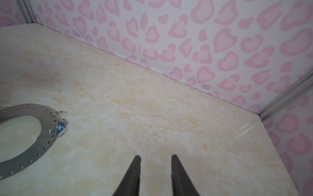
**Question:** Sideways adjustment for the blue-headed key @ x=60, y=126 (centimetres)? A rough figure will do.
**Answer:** 21 centimetres left

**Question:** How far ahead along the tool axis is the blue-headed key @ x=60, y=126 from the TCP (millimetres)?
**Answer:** 127 millimetres

